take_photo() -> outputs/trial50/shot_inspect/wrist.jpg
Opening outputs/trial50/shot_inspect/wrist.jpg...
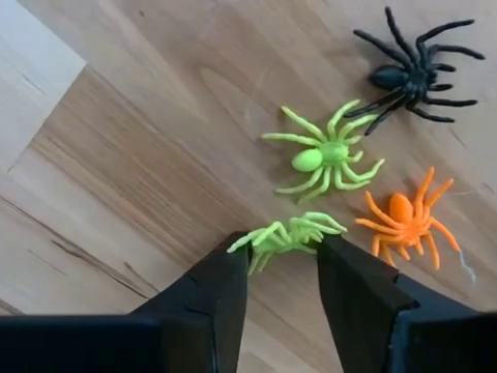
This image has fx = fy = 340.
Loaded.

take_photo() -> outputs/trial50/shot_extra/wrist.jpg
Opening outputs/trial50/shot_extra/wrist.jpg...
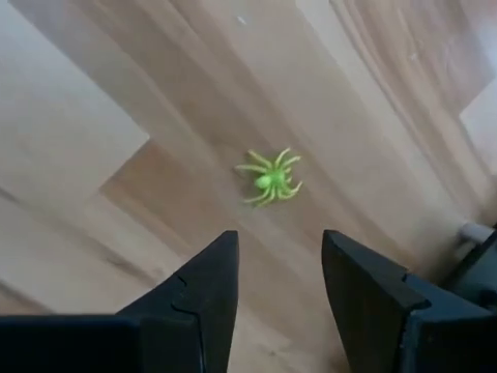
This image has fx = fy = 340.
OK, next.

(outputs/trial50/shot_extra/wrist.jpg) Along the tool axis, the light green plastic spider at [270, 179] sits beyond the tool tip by 6.3 cm.
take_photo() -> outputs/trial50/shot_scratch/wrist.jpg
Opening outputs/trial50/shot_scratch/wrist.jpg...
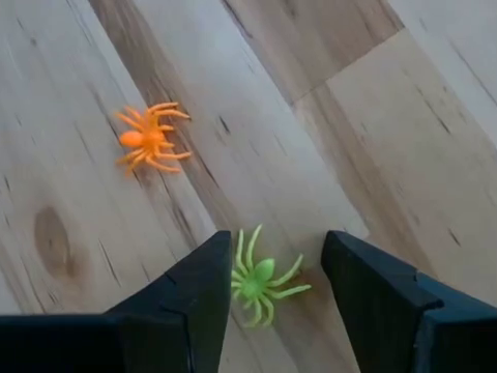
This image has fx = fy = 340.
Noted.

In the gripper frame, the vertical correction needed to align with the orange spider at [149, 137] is 3.4 cm up.
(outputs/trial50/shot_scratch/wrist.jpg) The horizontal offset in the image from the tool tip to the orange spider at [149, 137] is 4.2 cm to the left.
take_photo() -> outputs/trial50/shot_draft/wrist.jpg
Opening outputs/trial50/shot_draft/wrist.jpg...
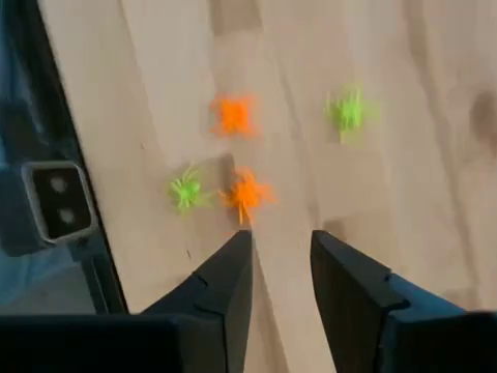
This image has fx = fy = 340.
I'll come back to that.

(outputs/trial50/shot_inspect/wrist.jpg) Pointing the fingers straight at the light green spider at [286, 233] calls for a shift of 0.1 cm to the left and 0.8 cm up.
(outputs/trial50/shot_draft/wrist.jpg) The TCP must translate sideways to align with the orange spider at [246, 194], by 1.5 cm to the left.
